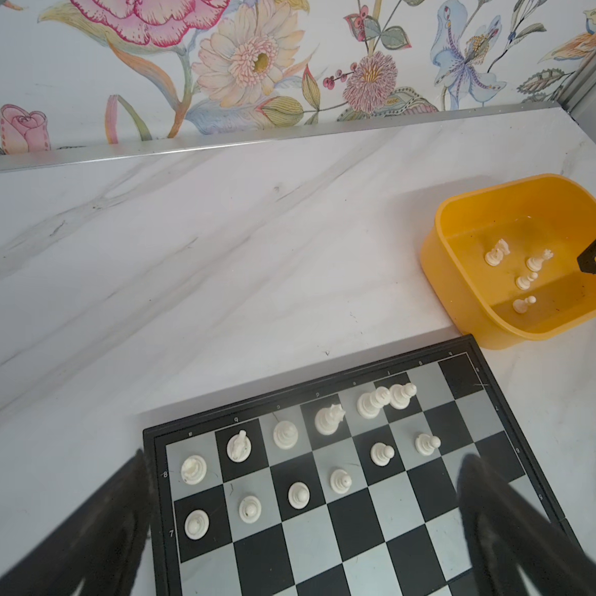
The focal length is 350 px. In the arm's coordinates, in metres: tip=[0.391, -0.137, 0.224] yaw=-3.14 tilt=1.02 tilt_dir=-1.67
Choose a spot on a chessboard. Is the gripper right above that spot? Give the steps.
Chessboard: at (377, 539)
Spot straight below the gripper: (256, 495)
Gap right in the image ≈ 0.092 m
Gap up in the image ≈ -0.026 m
Image right, in the arm's axes = (cos(yaw), sin(yaw)) = (cos(-3.14), sin(-3.14)) = (-1.000, -0.002)
Image up, in the arm's axes = (-sin(yaw), cos(yaw)) = (0.002, -1.000)
Move = gap right × image right + gap up × image up = 0.092 × (-1.000, -0.002) + (-0.026) × (0.002, -1.000) = (-0.092, 0.026) m
Target = tip + move = (0.391, -0.137) + (-0.092, 0.026) = (0.299, -0.111) m
Length of the move = √((-0.092)² + 0.026²) = 0.096 m
Lined up (within 0.02 m)? 0.096 ≥ 0.02, so no
